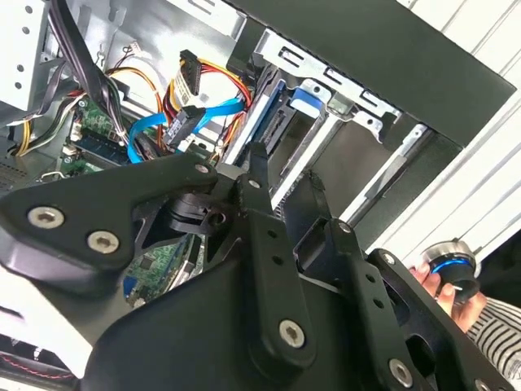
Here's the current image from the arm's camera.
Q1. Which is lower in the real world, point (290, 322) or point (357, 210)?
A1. Point (357, 210).

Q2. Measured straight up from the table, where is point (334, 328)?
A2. 28.5 centimeters.

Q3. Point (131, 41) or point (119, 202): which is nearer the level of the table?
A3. Point (131, 41).

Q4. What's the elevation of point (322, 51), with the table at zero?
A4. 17.4 centimeters.

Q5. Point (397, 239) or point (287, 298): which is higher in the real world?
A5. Point (287, 298).

